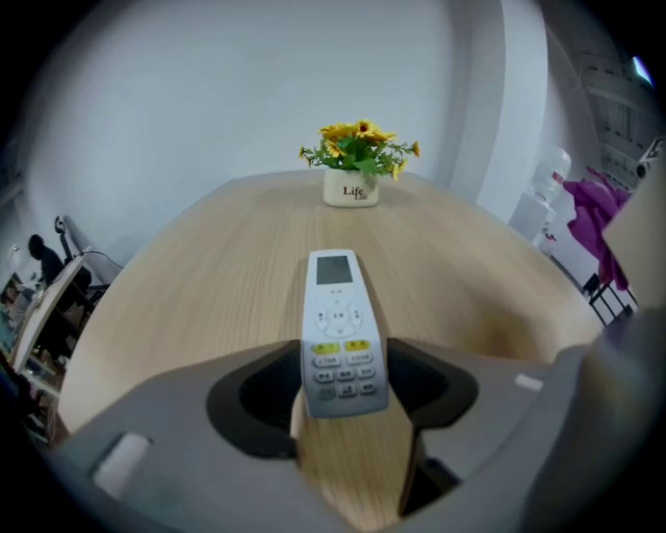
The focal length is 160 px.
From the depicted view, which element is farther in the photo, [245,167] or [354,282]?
[245,167]

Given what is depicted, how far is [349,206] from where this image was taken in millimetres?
317

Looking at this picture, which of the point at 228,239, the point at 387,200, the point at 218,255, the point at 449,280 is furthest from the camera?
the point at 387,200

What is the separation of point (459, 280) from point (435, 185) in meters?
0.576

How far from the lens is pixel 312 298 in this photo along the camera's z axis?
4.45 inches

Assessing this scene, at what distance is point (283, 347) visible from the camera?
0.255 feet

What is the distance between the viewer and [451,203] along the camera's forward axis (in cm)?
38.8

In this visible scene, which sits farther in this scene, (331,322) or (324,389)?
(331,322)

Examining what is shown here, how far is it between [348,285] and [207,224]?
34.0cm

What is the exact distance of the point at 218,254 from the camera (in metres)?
0.201

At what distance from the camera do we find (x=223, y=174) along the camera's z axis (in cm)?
66.3

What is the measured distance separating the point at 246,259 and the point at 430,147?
1012 millimetres

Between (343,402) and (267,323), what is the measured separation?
0.298 ft

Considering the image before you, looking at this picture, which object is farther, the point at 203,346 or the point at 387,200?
the point at 387,200

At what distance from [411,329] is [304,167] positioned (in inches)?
32.78

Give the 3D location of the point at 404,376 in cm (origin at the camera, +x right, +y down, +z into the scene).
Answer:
(3.6, 5.9, 6.9)

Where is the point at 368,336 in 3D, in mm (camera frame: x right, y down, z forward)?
(22, 47, 96)

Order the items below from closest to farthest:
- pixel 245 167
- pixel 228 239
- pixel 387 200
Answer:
pixel 228 239 → pixel 387 200 → pixel 245 167

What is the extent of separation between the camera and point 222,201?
0.383 metres

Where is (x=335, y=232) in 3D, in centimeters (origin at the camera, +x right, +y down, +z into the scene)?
(0.0, -5.2, 24.2)

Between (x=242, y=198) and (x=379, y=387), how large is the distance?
1.636 ft

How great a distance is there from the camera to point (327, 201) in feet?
1.057

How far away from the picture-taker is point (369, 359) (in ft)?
0.282
